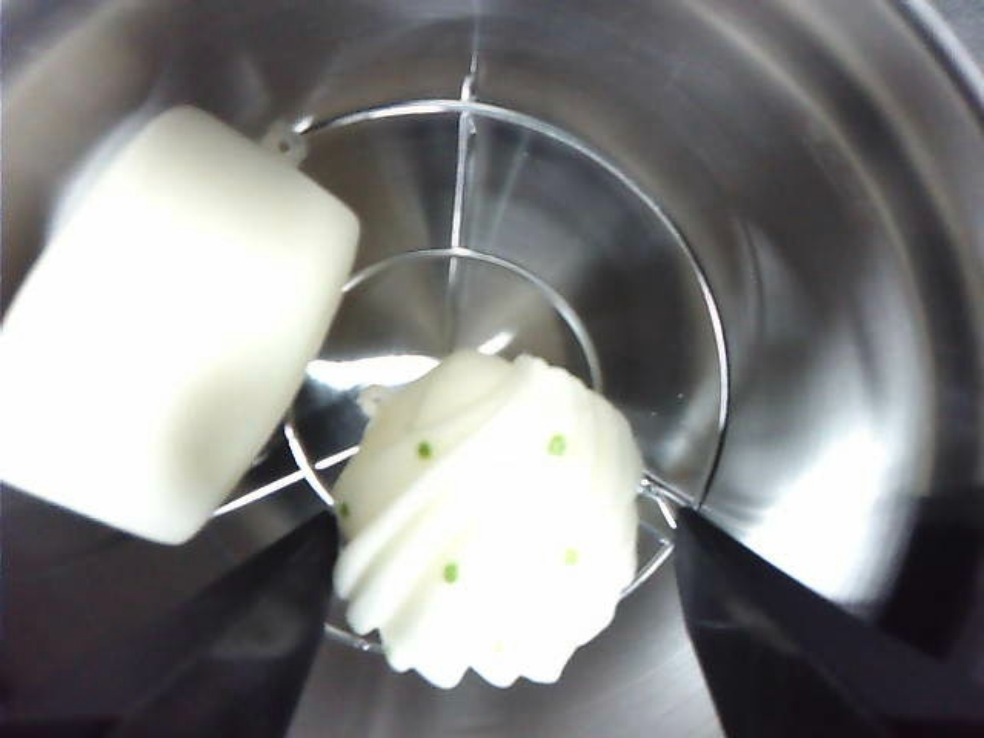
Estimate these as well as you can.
**Question:** For alignment with the ridged white bun located at column 477, row 462, what lateral step should the arm take? Tell me briefly.
**Answer:** Estimate: 0.2 inches left.

**Question:** The smooth cream bun located at column 171, row 323 closer than 5 inches to the fingertips?
**Answer:** Yes.

**Question:** Give me the range from the camera to the ridged white bun located at column 477, row 462. Tell me briefly.
**Answer:** The camera is 3.9 inches from the ridged white bun located at column 477, row 462.

**Question:** gripper cam: up or down to line up with the ridged white bun located at column 477, row 462? Tell me briefly.
**Answer:** That's a move up.

